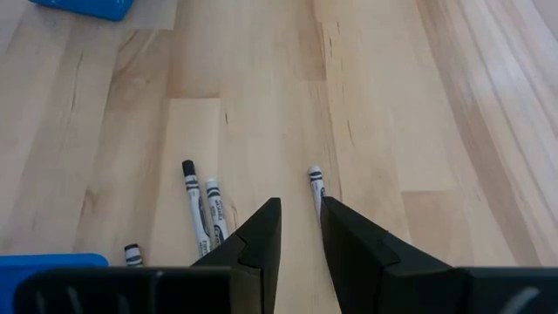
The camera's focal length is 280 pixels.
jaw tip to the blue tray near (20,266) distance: 0.134 meters
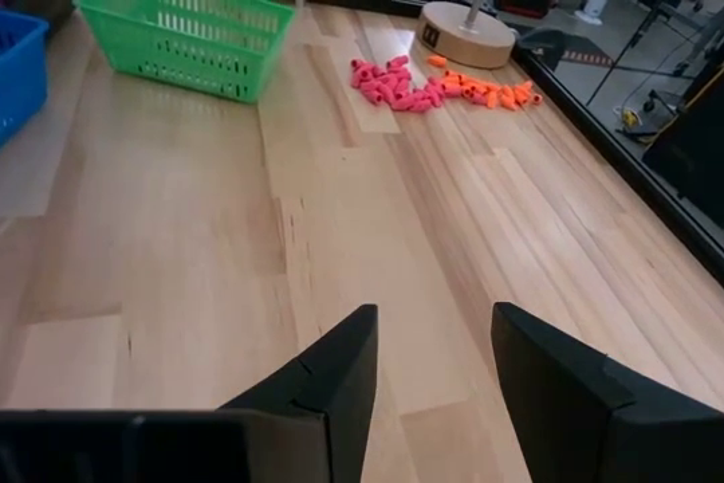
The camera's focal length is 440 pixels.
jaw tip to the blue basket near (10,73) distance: 0.335 meters
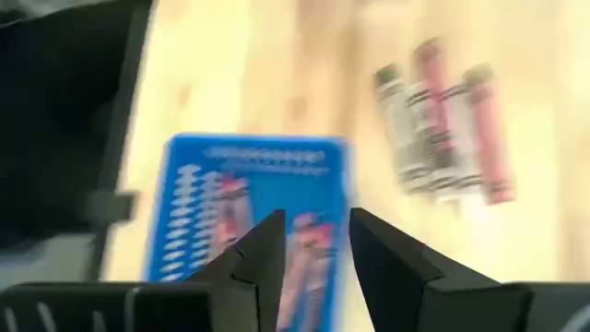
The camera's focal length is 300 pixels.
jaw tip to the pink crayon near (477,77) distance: 0.168 meters
